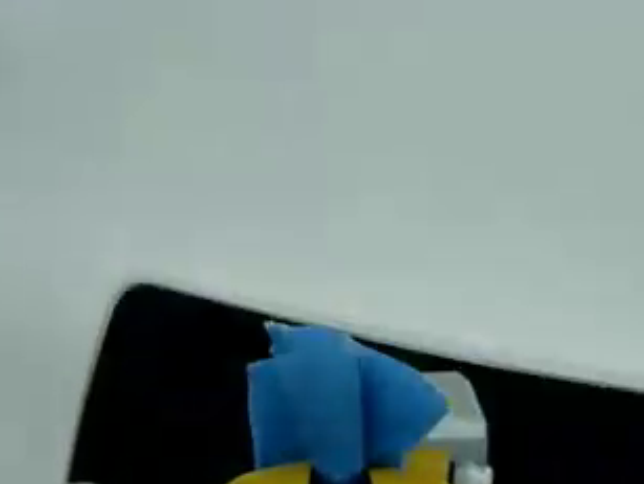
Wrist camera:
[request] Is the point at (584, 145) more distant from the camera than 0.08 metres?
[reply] Yes
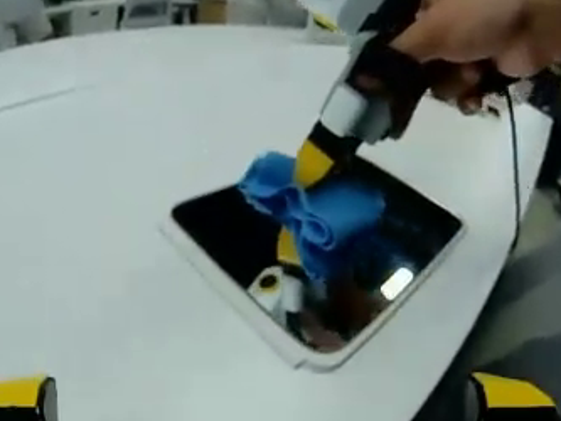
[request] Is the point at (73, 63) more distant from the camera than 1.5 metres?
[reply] No
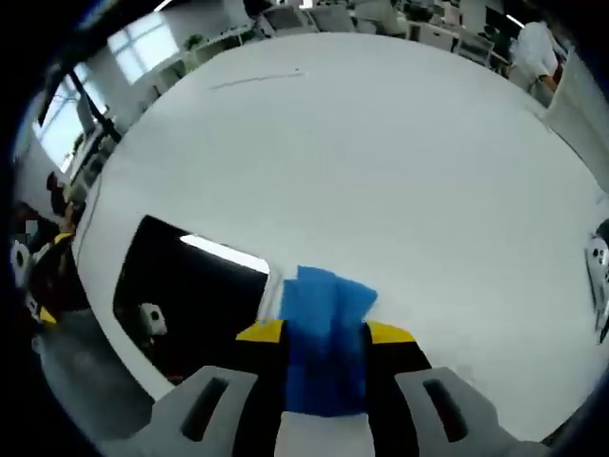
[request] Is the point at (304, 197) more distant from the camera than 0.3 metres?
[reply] No
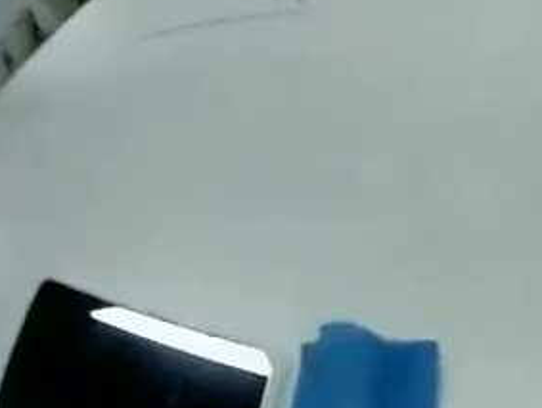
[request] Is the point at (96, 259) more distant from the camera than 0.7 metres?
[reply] No
